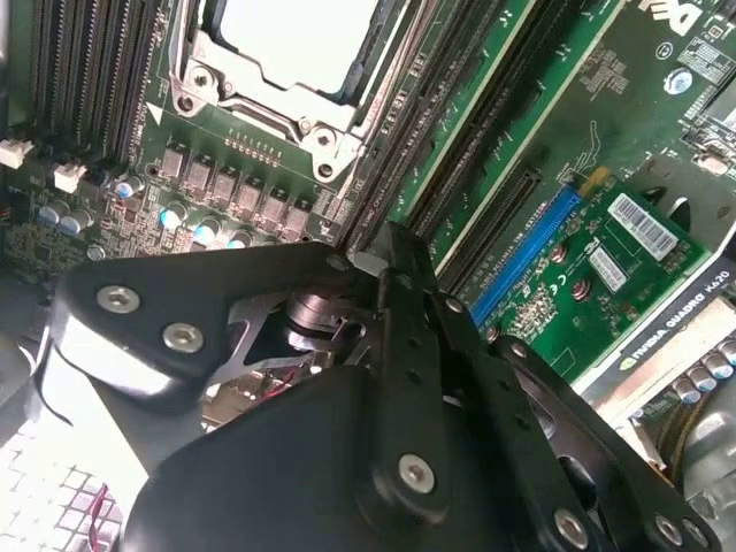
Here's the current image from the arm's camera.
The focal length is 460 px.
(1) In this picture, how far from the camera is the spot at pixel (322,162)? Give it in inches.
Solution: 6.8 inches.
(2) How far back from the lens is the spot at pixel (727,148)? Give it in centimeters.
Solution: 16.1 centimeters.
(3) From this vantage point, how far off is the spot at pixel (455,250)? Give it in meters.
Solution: 0.186 meters.
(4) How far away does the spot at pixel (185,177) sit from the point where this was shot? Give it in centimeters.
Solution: 17.9 centimeters.
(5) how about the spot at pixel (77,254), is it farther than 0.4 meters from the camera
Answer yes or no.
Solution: No.
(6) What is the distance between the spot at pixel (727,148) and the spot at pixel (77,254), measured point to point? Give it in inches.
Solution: 10.5 inches.
